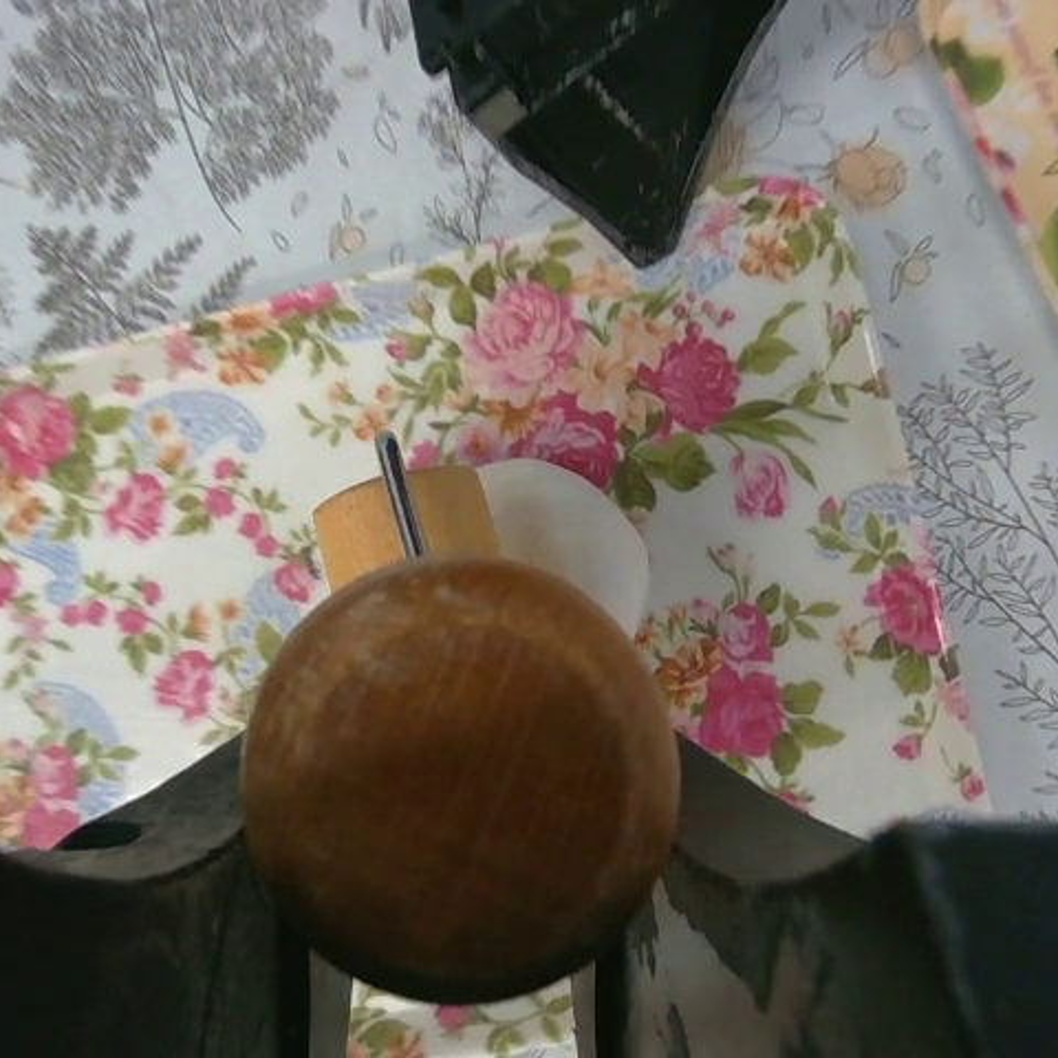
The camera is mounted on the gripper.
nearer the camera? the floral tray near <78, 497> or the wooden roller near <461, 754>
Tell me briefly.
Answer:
The wooden roller.
